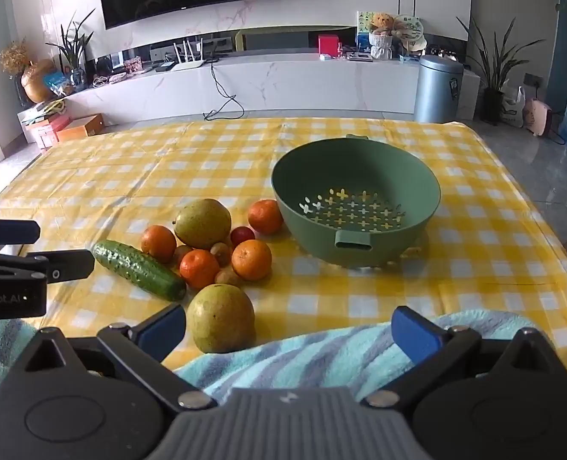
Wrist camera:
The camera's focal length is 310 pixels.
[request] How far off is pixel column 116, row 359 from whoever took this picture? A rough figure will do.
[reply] approximately 7cm
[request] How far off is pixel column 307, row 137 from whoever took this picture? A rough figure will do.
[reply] approximately 61cm
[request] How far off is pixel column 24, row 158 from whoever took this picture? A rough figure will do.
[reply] approximately 180cm
